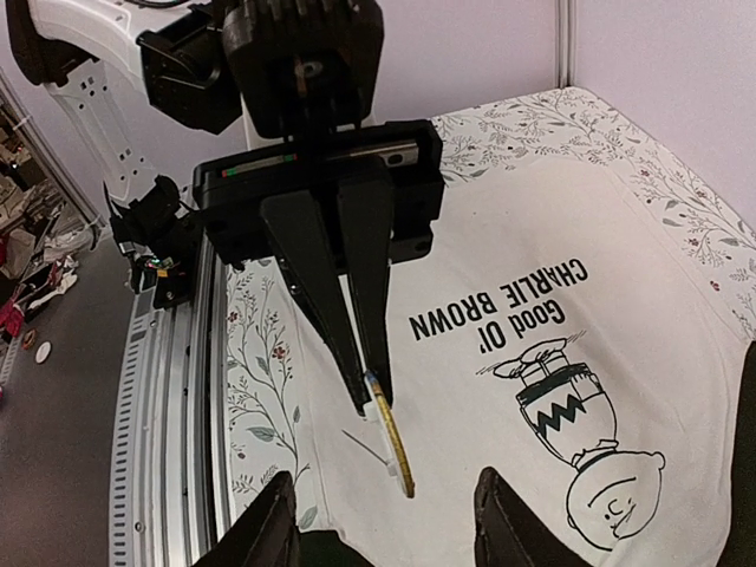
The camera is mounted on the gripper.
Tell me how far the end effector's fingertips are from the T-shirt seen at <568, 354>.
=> Approx. 12.6 inches.
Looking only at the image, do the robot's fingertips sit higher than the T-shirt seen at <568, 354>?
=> No.
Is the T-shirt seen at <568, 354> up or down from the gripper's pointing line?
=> Down.
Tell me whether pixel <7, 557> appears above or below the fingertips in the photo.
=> Below.
